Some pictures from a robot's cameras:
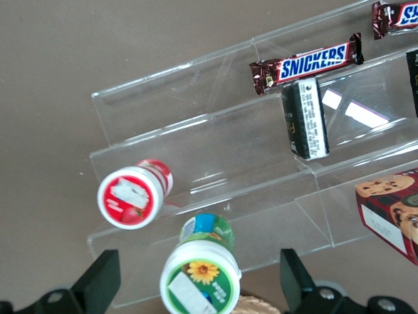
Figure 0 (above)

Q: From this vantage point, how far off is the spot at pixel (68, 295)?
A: roughly 0.100 meters
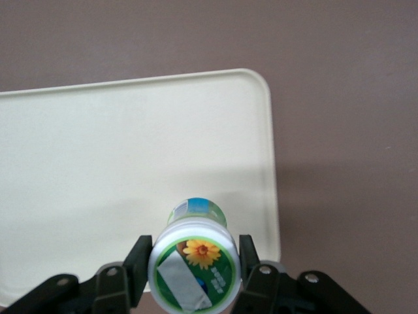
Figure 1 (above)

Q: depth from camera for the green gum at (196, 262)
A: roughly 0.137 meters
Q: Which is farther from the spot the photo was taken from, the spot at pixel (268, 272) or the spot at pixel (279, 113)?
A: the spot at pixel (279, 113)
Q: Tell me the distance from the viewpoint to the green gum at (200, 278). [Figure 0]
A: roughly 0.181 meters
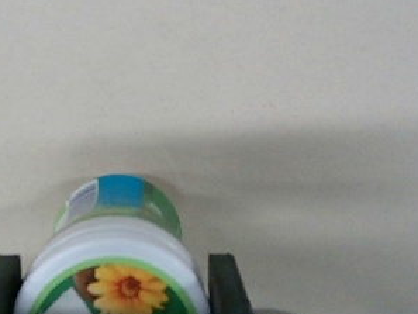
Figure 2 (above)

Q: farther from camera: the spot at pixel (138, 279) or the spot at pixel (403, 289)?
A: the spot at pixel (403, 289)
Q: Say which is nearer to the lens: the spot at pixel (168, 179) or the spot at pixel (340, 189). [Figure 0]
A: the spot at pixel (340, 189)
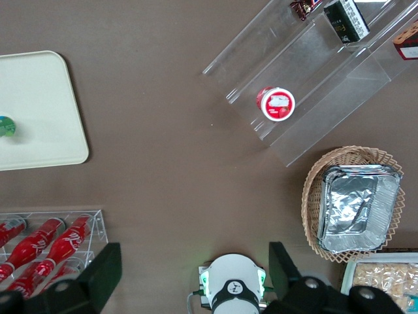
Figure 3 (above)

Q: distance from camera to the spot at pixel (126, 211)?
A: roughly 0.684 meters
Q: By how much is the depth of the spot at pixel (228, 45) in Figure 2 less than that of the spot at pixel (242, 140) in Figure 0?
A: 0.092 meters
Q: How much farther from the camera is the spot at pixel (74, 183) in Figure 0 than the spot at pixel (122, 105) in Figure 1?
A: 0.119 meters
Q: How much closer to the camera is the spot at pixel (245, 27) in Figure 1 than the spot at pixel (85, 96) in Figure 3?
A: 0.289 meters
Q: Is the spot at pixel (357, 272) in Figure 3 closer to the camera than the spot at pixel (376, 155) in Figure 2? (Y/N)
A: N
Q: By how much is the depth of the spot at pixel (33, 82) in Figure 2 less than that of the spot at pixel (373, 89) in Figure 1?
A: 0.093 meters
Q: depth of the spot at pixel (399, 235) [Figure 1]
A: roughly 0.341 meters
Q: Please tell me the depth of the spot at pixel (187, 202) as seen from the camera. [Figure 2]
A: roughly 0.239 meters
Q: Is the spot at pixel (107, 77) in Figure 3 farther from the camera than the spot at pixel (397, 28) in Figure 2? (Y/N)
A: Y
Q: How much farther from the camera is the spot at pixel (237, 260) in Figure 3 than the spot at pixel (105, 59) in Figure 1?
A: 0.401 meters
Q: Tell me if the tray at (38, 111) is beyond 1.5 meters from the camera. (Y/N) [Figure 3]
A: N
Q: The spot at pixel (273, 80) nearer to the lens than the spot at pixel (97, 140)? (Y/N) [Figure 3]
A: Y
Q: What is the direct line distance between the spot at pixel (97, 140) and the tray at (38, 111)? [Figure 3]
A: roughly 0.149 meters
